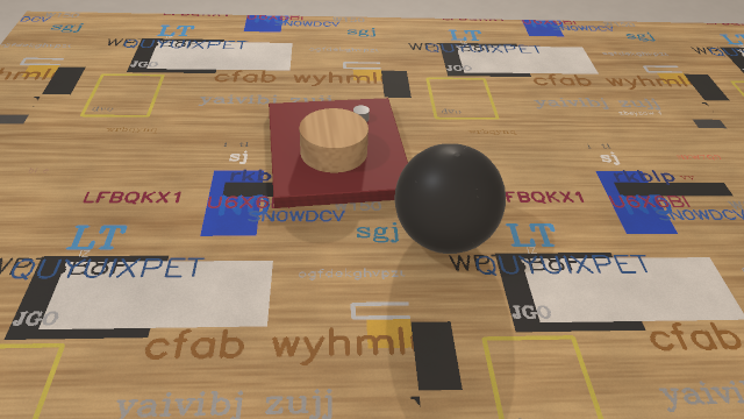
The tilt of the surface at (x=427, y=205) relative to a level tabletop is 63°.
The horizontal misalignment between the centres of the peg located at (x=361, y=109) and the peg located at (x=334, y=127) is 40 mm.
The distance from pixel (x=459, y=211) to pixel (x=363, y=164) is 95 mm.
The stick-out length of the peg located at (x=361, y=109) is 7 mm.
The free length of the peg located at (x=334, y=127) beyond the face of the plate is 18 mm.
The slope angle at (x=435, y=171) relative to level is 30°.
